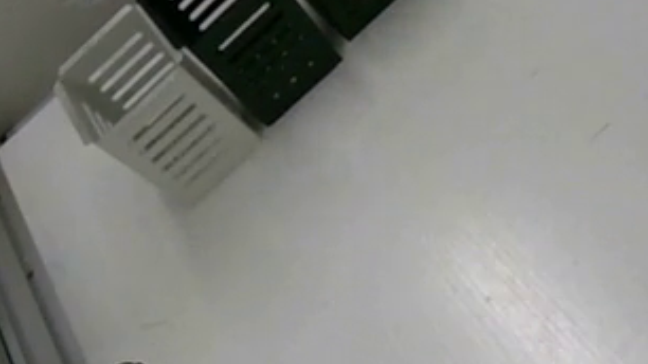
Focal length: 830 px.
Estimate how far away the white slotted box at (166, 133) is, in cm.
56.2
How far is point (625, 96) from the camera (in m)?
0.508
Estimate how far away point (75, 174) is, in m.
0.683
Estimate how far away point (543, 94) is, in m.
0.532
